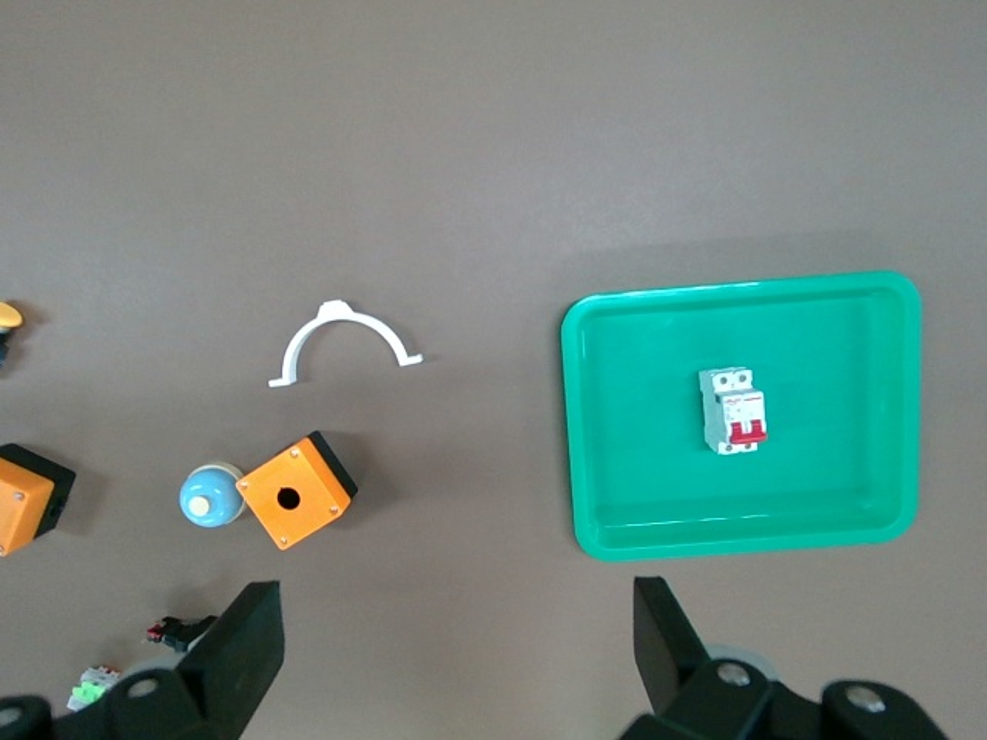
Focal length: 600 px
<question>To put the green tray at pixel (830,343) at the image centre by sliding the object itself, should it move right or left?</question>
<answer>Left.</answer>
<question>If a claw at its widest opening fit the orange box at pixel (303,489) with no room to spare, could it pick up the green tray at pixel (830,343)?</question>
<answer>No.</answer>
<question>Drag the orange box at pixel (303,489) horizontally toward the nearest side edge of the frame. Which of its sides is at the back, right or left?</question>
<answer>Right.</answer>
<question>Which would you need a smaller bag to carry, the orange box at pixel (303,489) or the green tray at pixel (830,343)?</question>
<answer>The orange box.</answer>
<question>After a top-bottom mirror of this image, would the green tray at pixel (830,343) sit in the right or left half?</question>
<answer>Right.</answer>
